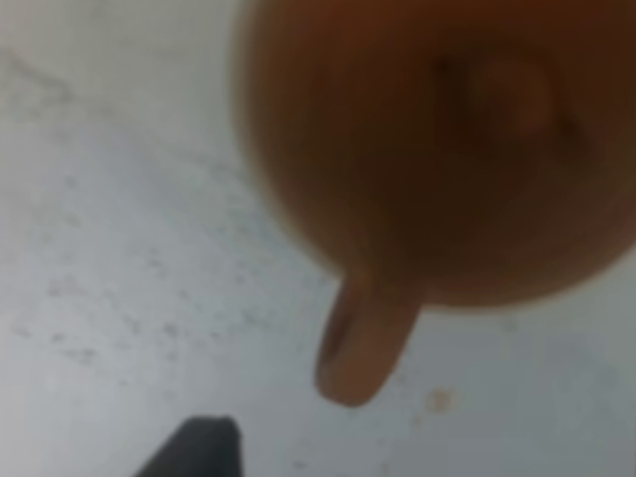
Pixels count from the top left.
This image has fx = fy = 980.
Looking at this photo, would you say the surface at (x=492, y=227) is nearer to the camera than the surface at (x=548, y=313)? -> Yes.
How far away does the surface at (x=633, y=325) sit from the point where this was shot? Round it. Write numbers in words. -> Twenty-three centimetres.
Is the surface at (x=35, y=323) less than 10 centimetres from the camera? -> No.
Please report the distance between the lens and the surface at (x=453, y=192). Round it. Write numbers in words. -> Seventeen centimetres.
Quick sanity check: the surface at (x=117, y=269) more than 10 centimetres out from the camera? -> Yes.
